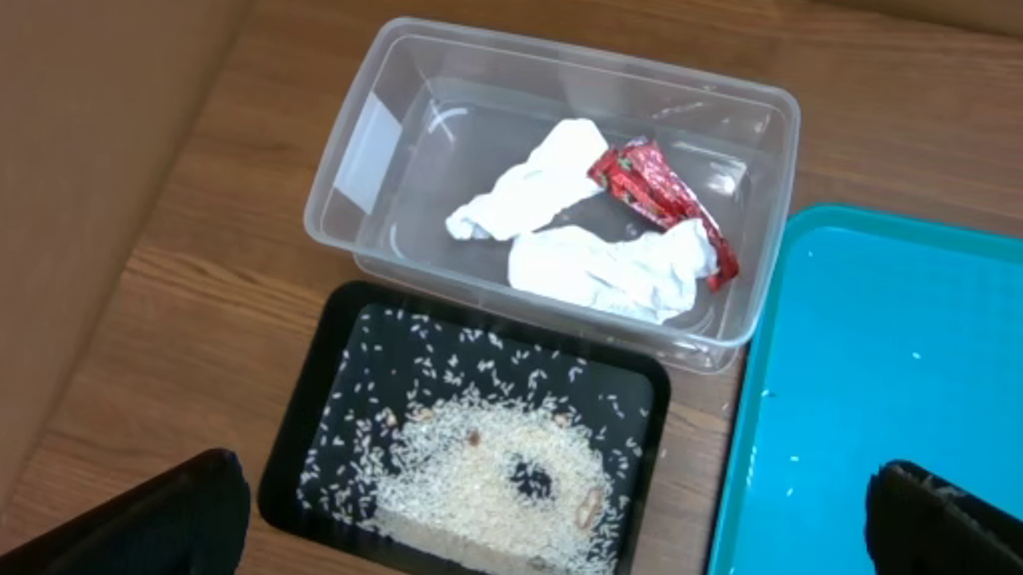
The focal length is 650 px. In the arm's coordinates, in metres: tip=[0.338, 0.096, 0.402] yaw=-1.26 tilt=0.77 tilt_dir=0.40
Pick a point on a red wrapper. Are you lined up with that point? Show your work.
Red wrapper: pixel (631, 171)
Spot straight below the gripper: (602, 467)
Error right in the image ~ 0.026 m
Error up in the image ~ 0.221 m
Image right, in the arm's axes = (cos(yaw), sin(yaw)) = (cos(-1.26), sin(-1.26)) = (0.306, -0.952)
Image up, in the arm's axes = (-sin(yaw), cos(yaw)) = (0.952, 0.306)
Move = error right * image right + error up * image up = 0.026 * (0.306, -0.952) + 0.221 * (0.952, 0.306) = (0.218, 0.043) m
Target = tip + move = (0.338, 0.096) + (0.218, 0.043) = (0.556, 0.139) m
Distance to move = sqrt(0.218**2 + 0.043**2) = 0.222 m
Lined up (within 0.02 m)? 0.222 >= 0.02, so no
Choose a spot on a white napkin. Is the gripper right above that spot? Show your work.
White napkin: pixel (543, 185)
Spot straight below the gripper: (602, 467)
Error right in the image ~ -0.044 m
Error up in the image ~ 0.213 m
Image right, in the arm's axes = (cos(yaw), sin(yaw)) = (cos(-1.26), sin(-1.26)) = (0.306, -0.952)
Image up, in the arm's axes = (-sin(yaw), cos(yaw)) = (0.952, 0.306)
Move = error right * image right + error up * image up = -0.044 * (0.306, -0.952) + 0.213 * (0.952, 0.306) = (0.189, 0.107) m
Target = tip + move = (0.338, 0.096) + (0.189, 0.107) = (0.527, 0.203) m
Distance to move = sqrt(0.189**2 + 0.107**2) = 0.217 m
Lined up (within 0.02 m)? 0.217 >= 0.02, so no
